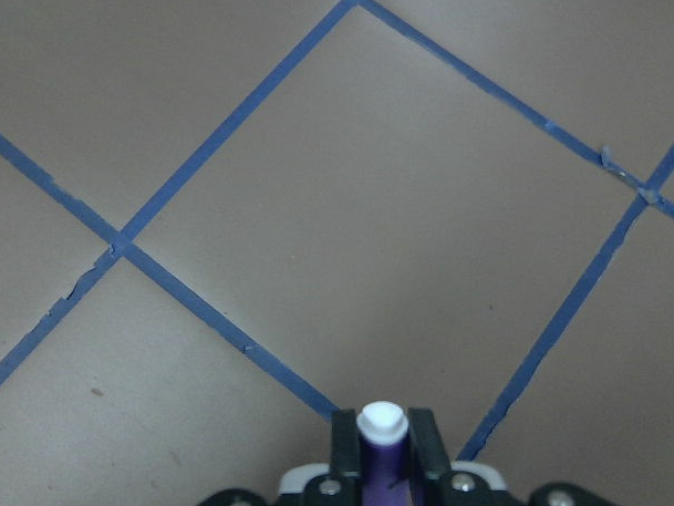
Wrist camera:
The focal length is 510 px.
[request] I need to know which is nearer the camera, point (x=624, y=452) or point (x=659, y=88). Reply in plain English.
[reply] It looks like point (x=624, y=452) is nearer.
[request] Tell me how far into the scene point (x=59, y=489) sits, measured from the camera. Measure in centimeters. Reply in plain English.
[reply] It's 28.5 centimetres away.
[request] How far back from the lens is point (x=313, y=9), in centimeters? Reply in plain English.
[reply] Point (x=313, y=9) sits about 37.0 centimetres away.
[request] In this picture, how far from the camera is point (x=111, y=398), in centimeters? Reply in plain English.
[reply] It's roughly 29.8 centimetres from the lens.
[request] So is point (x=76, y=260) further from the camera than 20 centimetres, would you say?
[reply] Yes
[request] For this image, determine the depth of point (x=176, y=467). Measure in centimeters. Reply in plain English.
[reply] About 28.9 centimetres from the camera.
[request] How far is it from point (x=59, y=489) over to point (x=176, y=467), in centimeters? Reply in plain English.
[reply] Just about 6.5 centimetres.
